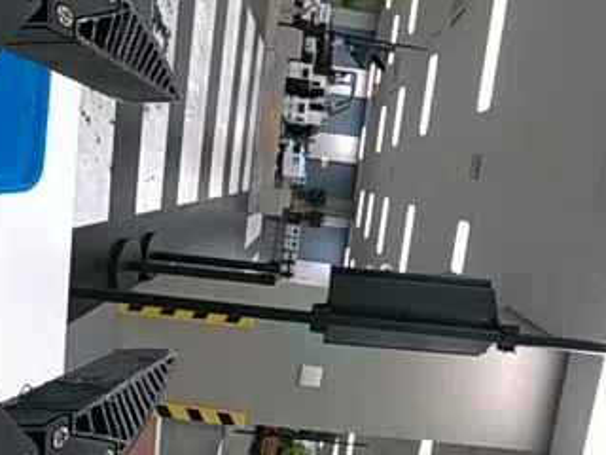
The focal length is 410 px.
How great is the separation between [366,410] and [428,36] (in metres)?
6.149

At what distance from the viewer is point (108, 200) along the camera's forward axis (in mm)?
2099

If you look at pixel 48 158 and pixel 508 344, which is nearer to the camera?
pixel 48 158

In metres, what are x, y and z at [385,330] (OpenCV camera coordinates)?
(0.322, 0.403, 1.584)

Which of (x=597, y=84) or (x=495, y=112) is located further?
(x=495, y=112)

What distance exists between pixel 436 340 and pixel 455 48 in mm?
4669

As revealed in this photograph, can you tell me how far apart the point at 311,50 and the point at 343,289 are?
24.116 ft

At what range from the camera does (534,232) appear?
286.9 centimetres

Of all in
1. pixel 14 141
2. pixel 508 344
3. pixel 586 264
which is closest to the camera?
pixel 14 141

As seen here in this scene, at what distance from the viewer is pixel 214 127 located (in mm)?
3915

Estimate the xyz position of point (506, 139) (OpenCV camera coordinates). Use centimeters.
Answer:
(178.3, -77.3, 347.2)

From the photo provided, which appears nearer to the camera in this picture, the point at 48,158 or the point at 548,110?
the point at 48,158

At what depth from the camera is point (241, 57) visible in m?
4.647

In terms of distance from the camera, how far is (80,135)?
179.7cm

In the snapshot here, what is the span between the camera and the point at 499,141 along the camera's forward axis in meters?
3.608

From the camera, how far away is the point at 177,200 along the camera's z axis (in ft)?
10.087

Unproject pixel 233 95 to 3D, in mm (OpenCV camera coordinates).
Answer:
(-750, -1441, 4523)

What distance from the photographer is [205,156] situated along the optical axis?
3685 millimetres

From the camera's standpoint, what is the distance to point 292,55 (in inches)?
266.59

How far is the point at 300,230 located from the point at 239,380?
8.859m

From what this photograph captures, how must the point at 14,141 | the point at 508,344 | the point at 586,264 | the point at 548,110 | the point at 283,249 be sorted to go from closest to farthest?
the point at 14,141
the point at 508,344
the point at 586,264
the point at 548,110
the point at 283,249

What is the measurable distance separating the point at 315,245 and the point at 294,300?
8.840 metres

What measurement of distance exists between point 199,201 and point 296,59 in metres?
4.881
